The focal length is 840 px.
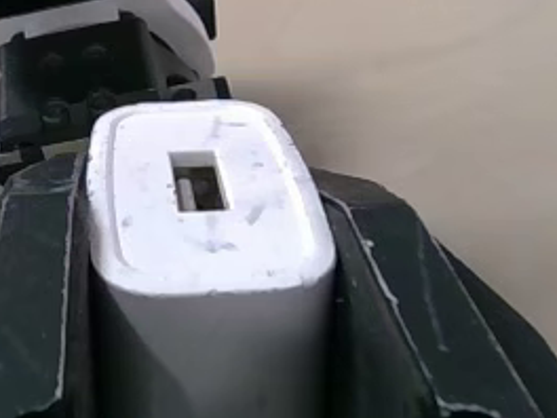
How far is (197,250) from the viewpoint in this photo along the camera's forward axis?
0.241ft

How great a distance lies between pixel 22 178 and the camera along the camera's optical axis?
0.268ft

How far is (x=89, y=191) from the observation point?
0.078 metres

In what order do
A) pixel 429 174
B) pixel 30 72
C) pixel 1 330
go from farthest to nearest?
pixel 429 174, pixel 30 72, pixel 1 330

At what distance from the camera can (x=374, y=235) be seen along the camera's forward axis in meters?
0.076

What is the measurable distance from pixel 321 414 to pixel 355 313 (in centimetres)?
1.3

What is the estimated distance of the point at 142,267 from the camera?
0.071m

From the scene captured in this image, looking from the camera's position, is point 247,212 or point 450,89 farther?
point 450,89

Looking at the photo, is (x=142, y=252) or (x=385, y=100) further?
(x=385, y=100)

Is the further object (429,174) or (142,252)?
(429,174)

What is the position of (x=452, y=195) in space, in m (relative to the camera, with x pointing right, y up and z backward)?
(0.048, 0.004, -0.247)

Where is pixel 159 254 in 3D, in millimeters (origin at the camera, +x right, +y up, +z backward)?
(-10, -4, -72)

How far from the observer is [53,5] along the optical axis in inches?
7.19

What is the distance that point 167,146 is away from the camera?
0.279 ft

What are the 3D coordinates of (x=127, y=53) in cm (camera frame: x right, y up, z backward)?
(-3.6, 3.7, -19.4)

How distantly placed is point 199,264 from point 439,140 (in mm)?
209

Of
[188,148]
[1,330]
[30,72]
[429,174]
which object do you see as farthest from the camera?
[429,174]

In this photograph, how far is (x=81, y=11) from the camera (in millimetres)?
191

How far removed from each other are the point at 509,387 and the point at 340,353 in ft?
0.049

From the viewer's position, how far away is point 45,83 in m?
0.186
